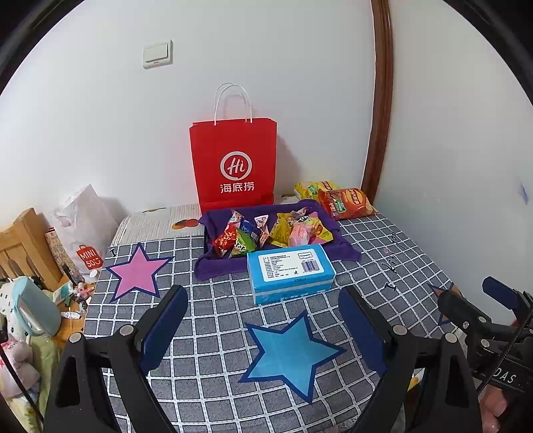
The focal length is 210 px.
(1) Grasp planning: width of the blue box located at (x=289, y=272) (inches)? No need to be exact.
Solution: 4 in wide.
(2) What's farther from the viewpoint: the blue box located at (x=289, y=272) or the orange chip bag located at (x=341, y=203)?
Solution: The orange chip bag is further.
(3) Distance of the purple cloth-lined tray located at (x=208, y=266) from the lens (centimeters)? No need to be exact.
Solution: Roughly 40 cm.
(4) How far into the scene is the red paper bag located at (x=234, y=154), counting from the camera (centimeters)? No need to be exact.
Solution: Depth: 50 cm.
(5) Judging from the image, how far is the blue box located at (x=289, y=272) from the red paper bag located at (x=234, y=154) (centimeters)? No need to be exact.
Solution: It's about 33 cm.
